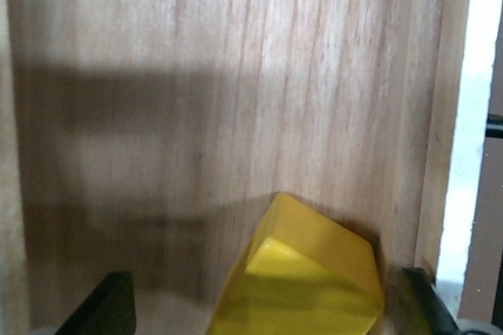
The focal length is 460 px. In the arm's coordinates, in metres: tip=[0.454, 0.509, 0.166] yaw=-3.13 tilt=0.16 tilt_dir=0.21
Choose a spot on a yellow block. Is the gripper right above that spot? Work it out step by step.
Yellow block: at (301, 300)
Spot straight below the gripper: (268, 276)
Error right in the image ≈ 0.014 m
Error up in the image ≈ -0.002 m
Image right, in the arm's axes = (cos(yaw), sin(yaw)) = (cos(-3.13), sin(-3.13)) = (-1.000, -0.012)
Image up, in the arm's axes = (-sin(yaw), cos(yaw)) = (0.012, -1.000)
Move = error right · image right + error up · image up = 0.014 · (-1.000, -0.012) + (-0.002) · (0.012, -1.000) = (-0.014, 0.002) m
Goal = tip + move = (0.454, 0.509) + (-0.014, 0.002) = (0.440, 0.511) m
Distance to move = √((-0.014)² + 0.002²) = 0.014 m
Lined up (within 0.02 m)? 0.014 < 0.02, so yes
